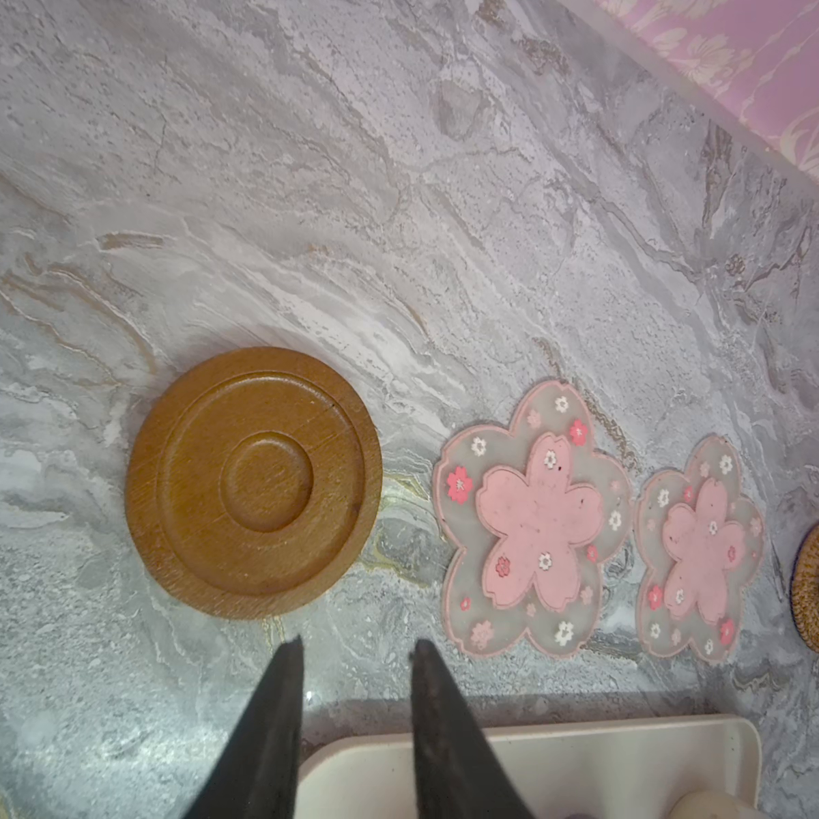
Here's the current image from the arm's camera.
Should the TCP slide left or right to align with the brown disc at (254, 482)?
Left.
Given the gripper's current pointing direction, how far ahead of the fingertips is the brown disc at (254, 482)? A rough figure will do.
Roughly 4 in.
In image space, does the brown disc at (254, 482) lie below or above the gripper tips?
Above.
